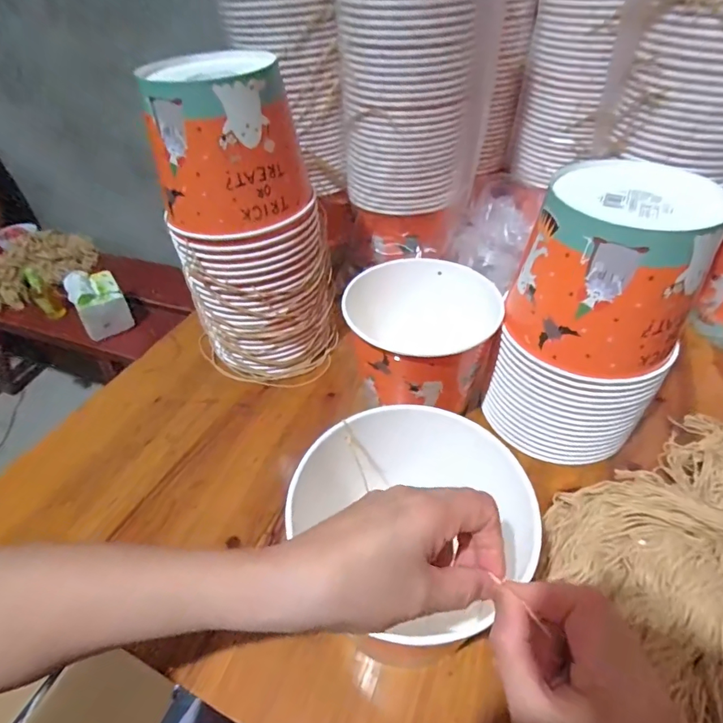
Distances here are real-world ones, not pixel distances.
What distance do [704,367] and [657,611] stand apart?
385 mm

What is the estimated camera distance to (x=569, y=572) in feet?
1.18

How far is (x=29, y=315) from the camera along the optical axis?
3.548 ft

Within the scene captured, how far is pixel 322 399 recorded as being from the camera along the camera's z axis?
54.0 centimetres

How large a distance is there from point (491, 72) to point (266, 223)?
1.075 ft

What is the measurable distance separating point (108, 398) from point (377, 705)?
46.3 cm

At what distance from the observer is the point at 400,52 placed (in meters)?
0.50

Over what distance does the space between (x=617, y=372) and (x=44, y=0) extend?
4.863ft

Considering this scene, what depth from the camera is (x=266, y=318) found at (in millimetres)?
527

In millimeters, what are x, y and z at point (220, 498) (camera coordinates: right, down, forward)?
(-146, 141, 456)

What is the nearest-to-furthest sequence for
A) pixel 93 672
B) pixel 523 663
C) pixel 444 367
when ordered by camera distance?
pixel 523 663, pixel 444 367, pixel 93 672

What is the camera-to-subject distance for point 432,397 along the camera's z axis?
0.45 m

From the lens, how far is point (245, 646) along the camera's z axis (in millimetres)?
355

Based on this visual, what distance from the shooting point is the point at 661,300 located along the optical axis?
33.3 cm

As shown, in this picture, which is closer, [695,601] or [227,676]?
[695,601]

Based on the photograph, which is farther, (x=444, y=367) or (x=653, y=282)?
(x=444, y=367)

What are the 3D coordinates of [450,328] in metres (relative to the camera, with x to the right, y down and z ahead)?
(0.109, -0.041, 0.538)

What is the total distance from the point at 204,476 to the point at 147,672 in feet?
1.13

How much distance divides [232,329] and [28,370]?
146.8 centimetres

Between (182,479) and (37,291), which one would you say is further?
(37,291)

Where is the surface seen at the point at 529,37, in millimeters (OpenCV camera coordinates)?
(225, -433, 589)

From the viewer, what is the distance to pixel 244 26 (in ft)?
1.79

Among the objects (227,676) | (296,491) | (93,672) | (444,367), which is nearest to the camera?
(296,491)
